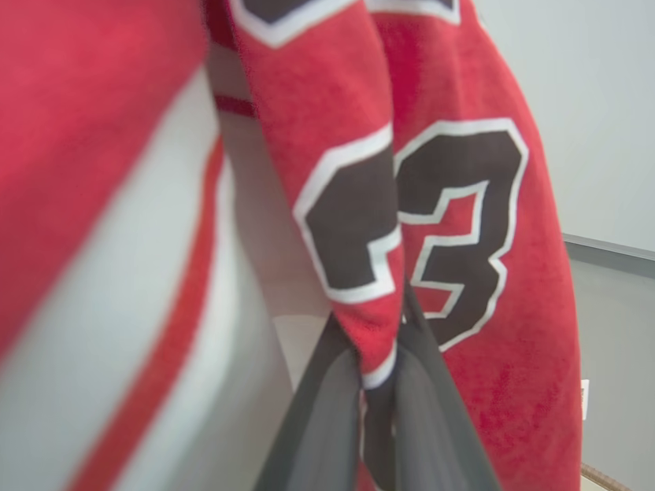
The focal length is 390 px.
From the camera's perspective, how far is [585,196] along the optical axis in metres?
0.695

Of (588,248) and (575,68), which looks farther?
(588,248)

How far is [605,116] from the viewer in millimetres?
603

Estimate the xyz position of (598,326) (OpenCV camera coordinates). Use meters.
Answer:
(0.506, 0.153, 0.674)

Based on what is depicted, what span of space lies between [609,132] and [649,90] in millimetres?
85

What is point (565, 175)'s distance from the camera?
70.1cm

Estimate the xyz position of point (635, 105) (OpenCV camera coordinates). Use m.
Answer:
(0.493, -0.224, 0.563)

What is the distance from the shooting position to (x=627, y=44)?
530mm

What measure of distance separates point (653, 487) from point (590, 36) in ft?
2.156

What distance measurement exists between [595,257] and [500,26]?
49.2 cm

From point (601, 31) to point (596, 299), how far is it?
0.482m

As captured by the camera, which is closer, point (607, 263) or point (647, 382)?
point (647, 382)

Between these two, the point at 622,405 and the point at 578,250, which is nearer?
the point at 622,405

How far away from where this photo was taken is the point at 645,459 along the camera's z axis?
48.4 cm

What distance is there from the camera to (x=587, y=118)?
2.047ft

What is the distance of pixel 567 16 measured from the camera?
1.868 ft

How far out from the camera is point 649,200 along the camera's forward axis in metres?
0.617

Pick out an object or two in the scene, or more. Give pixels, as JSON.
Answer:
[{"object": "black-and-white numbers", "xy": [494, 210]}]
